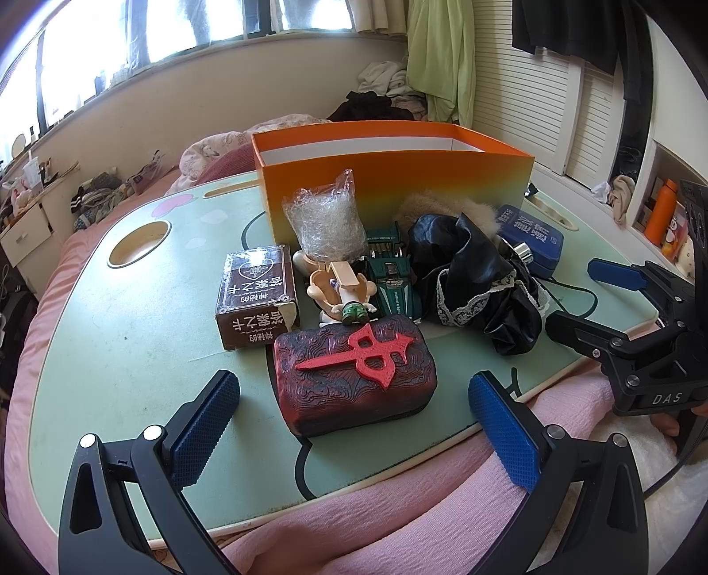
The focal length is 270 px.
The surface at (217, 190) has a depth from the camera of 0.273 meters.
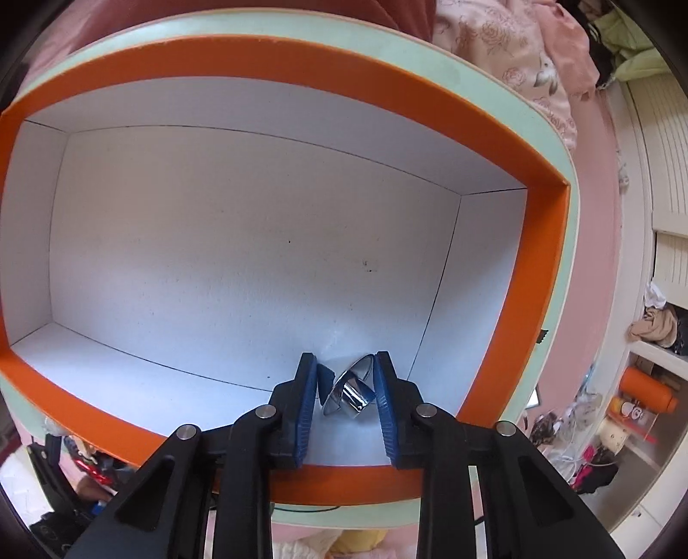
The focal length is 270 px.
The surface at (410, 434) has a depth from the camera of 0.076 meters.
